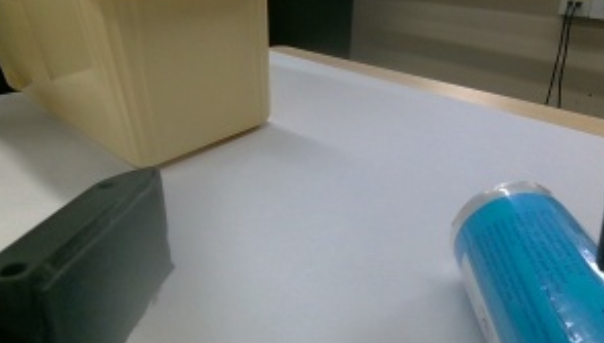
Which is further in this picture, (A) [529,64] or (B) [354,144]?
(A) [529,64]

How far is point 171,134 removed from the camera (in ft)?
1.153

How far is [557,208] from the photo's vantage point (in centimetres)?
18.9

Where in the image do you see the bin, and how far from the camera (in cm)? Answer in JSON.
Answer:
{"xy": [155, 40], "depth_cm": 31.1}

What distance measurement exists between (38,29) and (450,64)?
1440 millimetres

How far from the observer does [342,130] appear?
16.05 inches

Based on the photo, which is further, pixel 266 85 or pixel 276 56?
pixel 276 56

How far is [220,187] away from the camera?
0.331 metres

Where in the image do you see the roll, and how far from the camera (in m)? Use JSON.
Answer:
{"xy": [543, 286], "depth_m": 0.154}

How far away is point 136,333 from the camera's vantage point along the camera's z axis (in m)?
0.218

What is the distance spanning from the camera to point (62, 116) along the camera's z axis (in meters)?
0.445

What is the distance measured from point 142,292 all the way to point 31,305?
0.025 meters

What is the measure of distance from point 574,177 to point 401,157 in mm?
130

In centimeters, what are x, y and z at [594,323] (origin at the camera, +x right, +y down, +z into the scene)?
(9.3, 4.9, 13.5)

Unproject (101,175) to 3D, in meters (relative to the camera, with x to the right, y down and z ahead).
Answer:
(-0.151, 0.003, 0.354)

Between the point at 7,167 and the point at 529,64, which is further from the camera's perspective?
the point at 529,64

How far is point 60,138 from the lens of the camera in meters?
0.418

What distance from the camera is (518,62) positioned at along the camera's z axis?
4.601 feet

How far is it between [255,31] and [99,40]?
11.7cm
